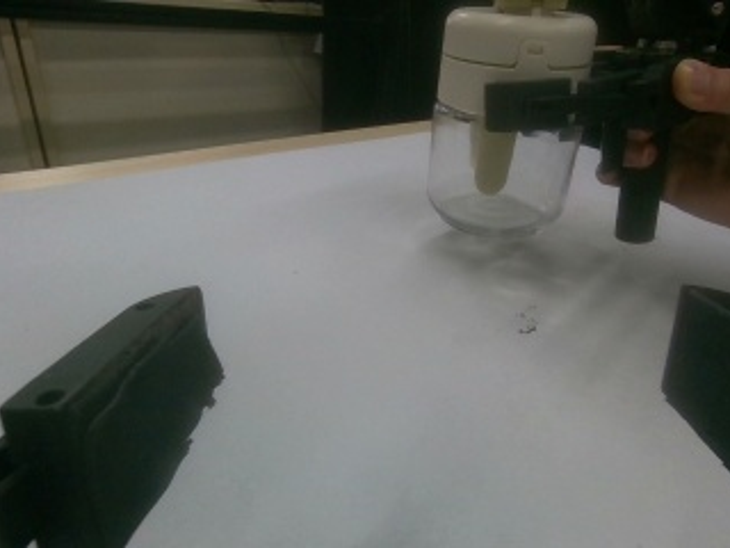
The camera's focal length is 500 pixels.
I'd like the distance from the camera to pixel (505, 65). approximately 243 mm
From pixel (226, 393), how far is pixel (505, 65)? approximately 201 mm
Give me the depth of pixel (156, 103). approximately 1420 mm
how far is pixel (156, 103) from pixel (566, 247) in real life approximately 1375 mm
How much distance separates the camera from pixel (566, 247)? approximately 352 mm
